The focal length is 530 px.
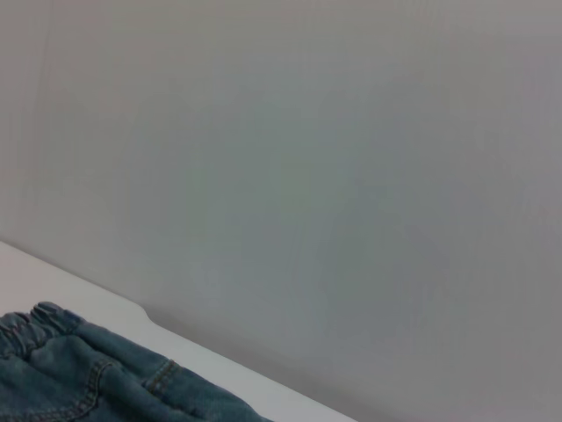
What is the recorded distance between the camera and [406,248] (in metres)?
0.435

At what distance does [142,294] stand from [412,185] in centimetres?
31.5

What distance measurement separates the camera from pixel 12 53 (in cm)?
64.6

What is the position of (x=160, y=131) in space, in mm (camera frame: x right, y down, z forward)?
(-129, -82, 544)

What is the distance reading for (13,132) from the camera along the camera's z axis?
0.656 metres

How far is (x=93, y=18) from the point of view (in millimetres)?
574

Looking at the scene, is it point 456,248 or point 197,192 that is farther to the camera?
point 197,192

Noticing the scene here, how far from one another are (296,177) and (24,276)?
331mm

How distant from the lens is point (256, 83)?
0.486 meters

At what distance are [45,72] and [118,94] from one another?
11.8 centimetres

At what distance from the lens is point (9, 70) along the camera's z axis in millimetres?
651

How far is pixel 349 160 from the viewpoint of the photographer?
451 millimetres

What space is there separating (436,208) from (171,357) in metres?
0.261

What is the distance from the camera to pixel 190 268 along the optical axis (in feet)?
1.777

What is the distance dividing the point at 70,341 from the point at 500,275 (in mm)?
327

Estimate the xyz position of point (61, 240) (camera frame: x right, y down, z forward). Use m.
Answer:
(-0.265, 0.033, 0.631)

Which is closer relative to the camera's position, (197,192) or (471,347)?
(471,347)

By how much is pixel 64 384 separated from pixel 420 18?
0.374 meters

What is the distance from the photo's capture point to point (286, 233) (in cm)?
48.6

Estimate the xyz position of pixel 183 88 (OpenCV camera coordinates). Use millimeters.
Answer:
(-101, -122, 525)
